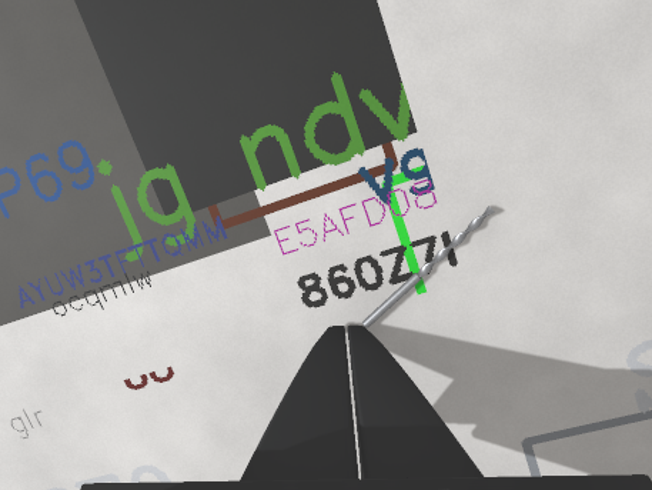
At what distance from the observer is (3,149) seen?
15.1cm

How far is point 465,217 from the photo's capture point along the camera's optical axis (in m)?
0.145

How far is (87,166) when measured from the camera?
0.150 m

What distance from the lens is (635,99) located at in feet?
0.432

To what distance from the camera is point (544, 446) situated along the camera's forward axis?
0.536 ft

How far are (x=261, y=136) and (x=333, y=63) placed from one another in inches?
1.31

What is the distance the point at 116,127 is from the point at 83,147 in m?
0.015

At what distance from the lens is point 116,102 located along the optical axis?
0.472 feet

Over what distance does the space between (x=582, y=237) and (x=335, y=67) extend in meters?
0.098

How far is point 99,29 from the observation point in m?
0.138

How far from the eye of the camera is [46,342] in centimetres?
17.0

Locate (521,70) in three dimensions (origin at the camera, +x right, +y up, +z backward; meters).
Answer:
(0.060, 0.054, -0.132)

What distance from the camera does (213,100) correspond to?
0.463 feet

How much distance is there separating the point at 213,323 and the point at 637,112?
0.519 feet

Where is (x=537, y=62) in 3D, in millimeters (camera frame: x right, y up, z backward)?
(65, 56, -131)

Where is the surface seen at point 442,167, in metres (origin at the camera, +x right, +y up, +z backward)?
(0.038, 0.026, -0.141)
